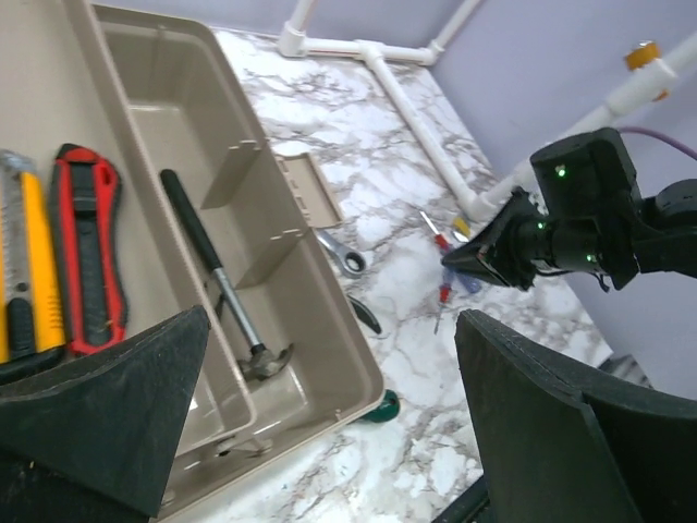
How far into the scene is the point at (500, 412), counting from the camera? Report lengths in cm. 10.8
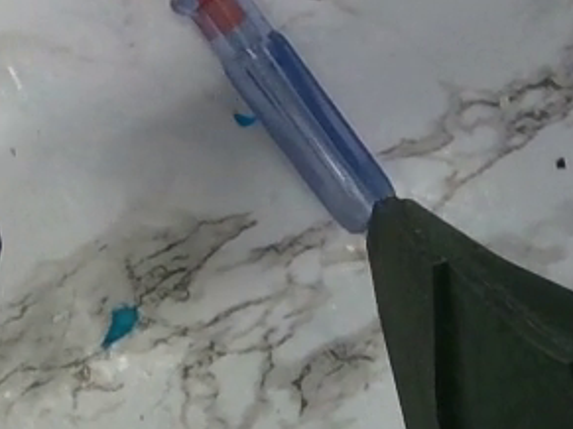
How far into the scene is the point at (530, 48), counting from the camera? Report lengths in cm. 22.2
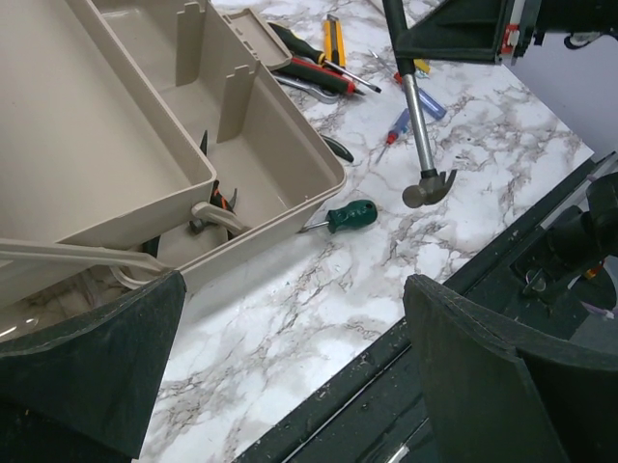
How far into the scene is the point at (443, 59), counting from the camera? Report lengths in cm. 31.6
